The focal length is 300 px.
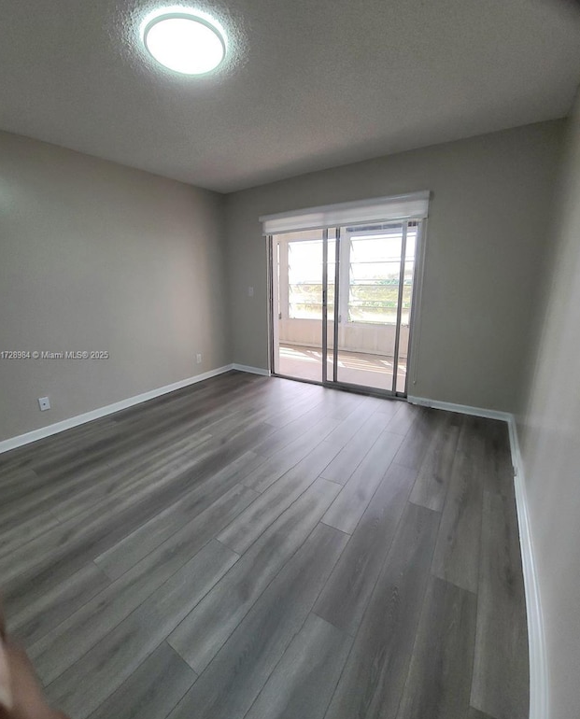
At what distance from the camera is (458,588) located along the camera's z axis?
140 cm

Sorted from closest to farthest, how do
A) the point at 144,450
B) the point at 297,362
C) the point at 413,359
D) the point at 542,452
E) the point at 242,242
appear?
1. the point at 542,452
2. the point at 144,450
3. the point at 413,359
4. the point at 242,242
5. the point at 297,362

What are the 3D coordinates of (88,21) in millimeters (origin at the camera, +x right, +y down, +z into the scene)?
(-919, -1544, 1337)

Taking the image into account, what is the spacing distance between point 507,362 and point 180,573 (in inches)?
121

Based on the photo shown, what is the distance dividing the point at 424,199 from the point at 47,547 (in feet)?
12.7

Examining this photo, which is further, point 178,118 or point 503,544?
point 178,118

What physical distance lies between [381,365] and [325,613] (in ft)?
13.3

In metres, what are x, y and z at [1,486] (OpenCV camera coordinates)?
(-2.02, 0.89, 2.10)

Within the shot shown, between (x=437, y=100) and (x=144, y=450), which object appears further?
(x=144, y=450)

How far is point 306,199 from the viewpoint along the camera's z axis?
356cm

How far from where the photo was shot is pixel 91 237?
2905 millimetres

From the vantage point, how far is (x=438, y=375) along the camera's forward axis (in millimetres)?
3204

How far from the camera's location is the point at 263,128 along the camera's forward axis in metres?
2.34

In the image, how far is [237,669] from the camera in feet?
3.65

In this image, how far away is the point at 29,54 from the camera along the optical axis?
1.52m

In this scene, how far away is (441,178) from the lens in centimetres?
281

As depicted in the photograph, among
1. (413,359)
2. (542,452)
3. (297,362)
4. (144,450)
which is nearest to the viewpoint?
(542,452)

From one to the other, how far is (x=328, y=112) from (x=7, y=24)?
70.1 inches

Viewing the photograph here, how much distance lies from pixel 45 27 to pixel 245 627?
9.23 ft

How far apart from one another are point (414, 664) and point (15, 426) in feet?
10.6

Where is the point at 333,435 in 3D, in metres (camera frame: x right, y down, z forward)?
(0.40, 0.69, 2.74)

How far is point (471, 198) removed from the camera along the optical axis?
2.72 metres

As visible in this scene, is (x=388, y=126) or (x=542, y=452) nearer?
(x=542, y=452)
